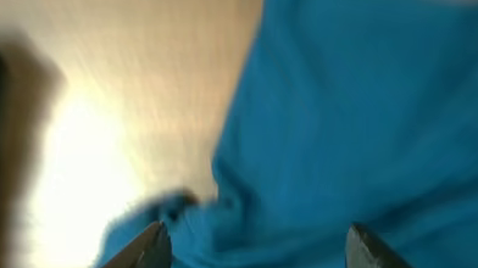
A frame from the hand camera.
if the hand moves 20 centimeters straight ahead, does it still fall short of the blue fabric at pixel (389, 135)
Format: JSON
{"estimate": false}
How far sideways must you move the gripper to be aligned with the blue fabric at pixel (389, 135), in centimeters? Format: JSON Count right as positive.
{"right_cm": 8.1}
